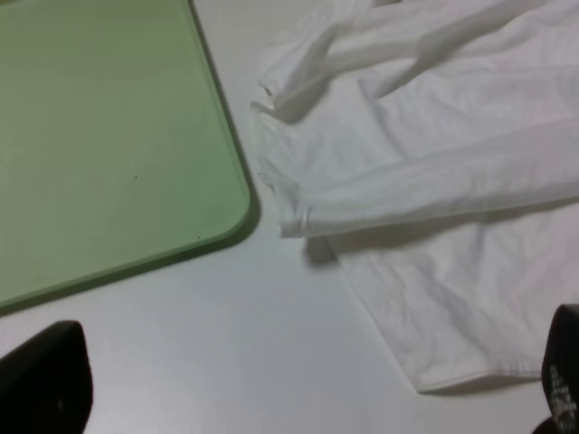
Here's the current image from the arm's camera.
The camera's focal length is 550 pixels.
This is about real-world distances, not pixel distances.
Query: I'd like to know the distance between the spot at x=237, y=145 and the spot at x=469, y=180.
Result: About 7.4 inches, straight-line.
Query: Measured from the camera, is the spot at x=62, y=276 farther than the spot at x=321, y=27? Reply YES or NO.
Result: NO.
Query: The spot at x=463, y=39 — depth?
Result: I'd estimate 19.2 inches.
Query: what is distance of the spot at x=308, y=287 to the camera
Result: Approximately 15.2 inches.
